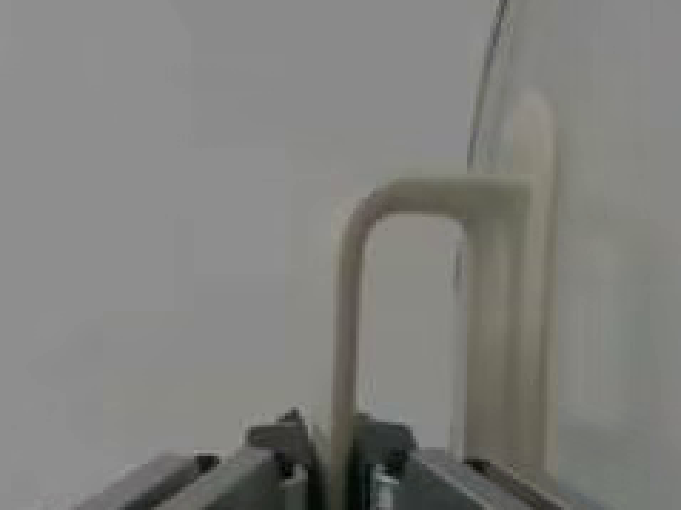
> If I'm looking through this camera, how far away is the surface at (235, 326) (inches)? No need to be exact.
~22 in
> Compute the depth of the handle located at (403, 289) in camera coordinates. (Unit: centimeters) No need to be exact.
~55 cm
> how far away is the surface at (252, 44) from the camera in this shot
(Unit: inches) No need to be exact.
~21 in
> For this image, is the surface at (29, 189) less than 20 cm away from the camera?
no
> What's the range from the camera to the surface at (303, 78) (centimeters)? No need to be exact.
~54 cm
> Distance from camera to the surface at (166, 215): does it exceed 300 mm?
yes
